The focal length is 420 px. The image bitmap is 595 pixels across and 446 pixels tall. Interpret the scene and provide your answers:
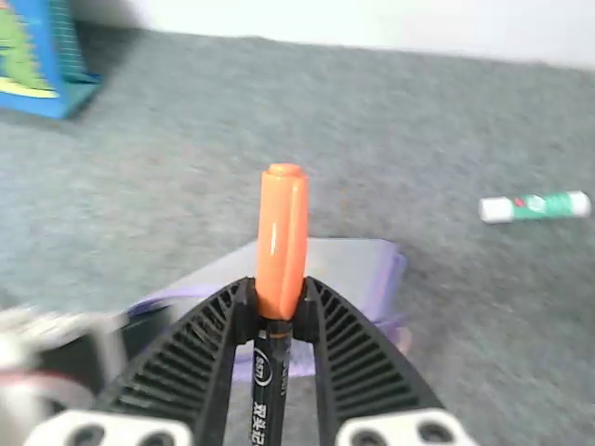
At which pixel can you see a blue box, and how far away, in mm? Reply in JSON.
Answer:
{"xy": [38, 56], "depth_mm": 489}

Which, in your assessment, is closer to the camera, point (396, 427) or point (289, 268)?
point (396, 427)

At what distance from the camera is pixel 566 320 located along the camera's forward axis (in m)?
0.33

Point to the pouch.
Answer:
(348, 266)

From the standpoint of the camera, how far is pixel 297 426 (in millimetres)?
335

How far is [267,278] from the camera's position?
123 millimetres

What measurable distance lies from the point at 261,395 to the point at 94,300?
13.80 inches

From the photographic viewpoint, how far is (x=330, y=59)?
49.1 centimetres

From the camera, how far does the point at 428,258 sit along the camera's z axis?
14.61 inches

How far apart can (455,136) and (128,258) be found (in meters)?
0.35

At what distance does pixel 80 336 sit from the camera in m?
0.15

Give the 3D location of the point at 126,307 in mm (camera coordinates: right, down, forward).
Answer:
(-174, 81, 408)

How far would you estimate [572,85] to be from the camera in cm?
41.6

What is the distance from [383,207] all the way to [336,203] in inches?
1.82

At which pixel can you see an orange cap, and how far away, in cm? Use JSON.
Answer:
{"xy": [284, 232], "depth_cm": 11.8}

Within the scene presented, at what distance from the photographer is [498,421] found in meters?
0.31

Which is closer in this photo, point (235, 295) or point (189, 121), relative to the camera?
point (235, 295)

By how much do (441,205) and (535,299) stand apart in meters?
0.11

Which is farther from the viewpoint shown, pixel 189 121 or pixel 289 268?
pixel 189 121

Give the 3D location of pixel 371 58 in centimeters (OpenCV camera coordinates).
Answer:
(7.4, -18.9, 48.0)
